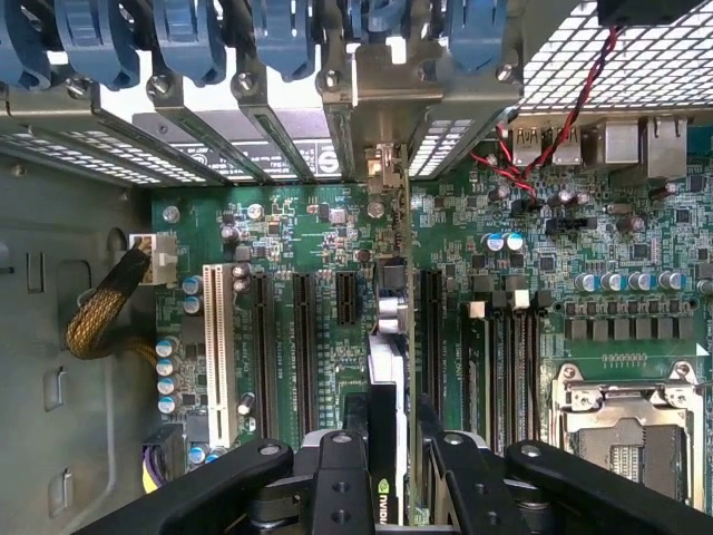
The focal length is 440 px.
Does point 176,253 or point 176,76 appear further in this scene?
point 176,253

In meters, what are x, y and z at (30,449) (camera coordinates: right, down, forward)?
(-0.109, 0.059, 0.145)

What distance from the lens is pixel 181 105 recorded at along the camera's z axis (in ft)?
0.347

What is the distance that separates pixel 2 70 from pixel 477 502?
0.433 ft

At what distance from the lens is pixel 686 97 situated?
16.4 centimetres

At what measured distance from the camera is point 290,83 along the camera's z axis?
0.338ft

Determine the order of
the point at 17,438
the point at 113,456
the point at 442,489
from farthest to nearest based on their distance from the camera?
the point at 113,456
the point at 17,438
the point at 442,489

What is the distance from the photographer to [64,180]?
0.162 meters

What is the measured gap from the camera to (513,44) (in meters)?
0.102

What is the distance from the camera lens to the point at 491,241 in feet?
0.670

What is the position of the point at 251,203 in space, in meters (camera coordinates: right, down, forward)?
(-0.051, -0.033, 0.212)

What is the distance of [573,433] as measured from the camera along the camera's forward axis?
0.214m

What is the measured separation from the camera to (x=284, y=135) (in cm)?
13.4

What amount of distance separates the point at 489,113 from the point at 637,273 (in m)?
0.142

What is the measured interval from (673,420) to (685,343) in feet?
0.124

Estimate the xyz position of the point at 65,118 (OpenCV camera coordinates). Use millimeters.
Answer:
(-72, -38, 107)

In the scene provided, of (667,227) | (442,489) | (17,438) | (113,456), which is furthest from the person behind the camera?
(667,227)

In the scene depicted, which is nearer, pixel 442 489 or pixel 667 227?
pixel 442 489

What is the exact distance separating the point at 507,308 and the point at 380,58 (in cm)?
13.9

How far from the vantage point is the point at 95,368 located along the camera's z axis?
0.179 metres

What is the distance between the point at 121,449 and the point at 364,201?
0.519ft

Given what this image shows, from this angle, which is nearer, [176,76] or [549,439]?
[176,76]

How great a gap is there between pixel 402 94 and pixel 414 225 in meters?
0.110
